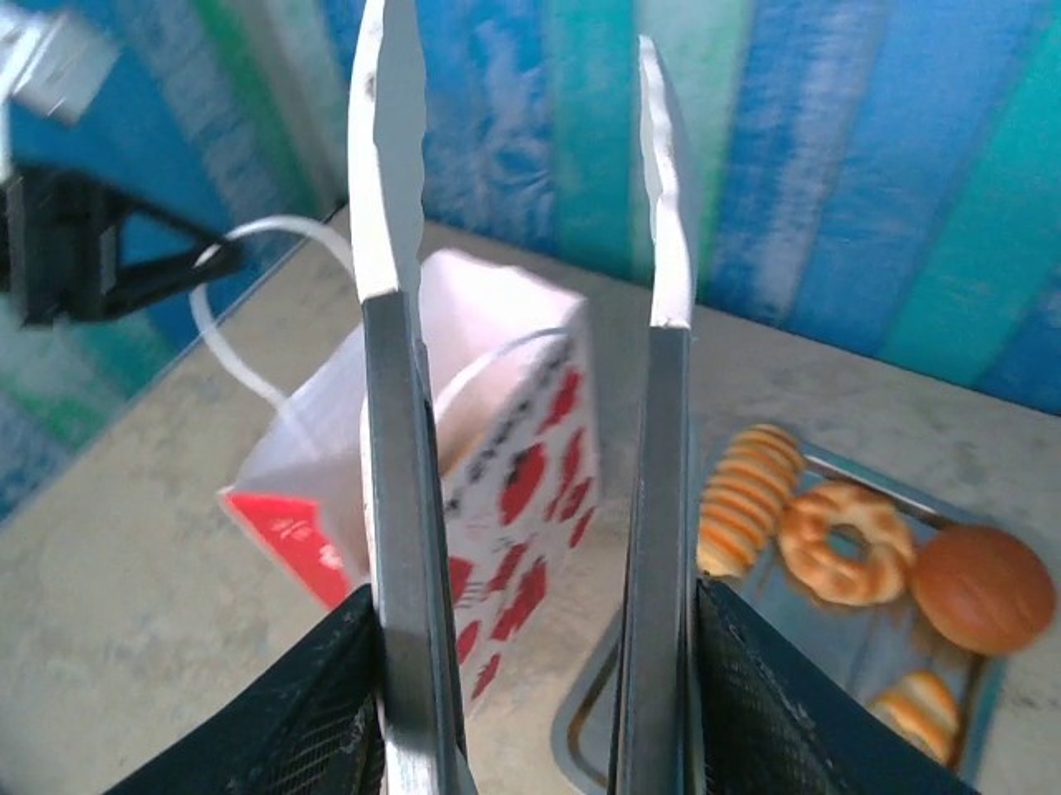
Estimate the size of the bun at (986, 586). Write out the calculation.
Real size: about 9.0 cm
Edges: (937, 630), (1029, 549)
Size in the image = sqrt((1029 - 937)^2 + (630 - 549)^2) = 123 px
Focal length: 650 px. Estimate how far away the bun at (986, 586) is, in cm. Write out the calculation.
Distance from the camera = focal length * real size / size in the image = 650 * 9.0 / 123 = 47.6 cm
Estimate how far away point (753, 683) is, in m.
0.067
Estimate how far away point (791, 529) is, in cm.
53.8
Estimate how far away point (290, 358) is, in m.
0.748
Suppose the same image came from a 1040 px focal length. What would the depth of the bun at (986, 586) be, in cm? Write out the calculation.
Distance from the camera = focal length * real size / size in the image = 1040 * 9.0 / 123 = 76.1 cm
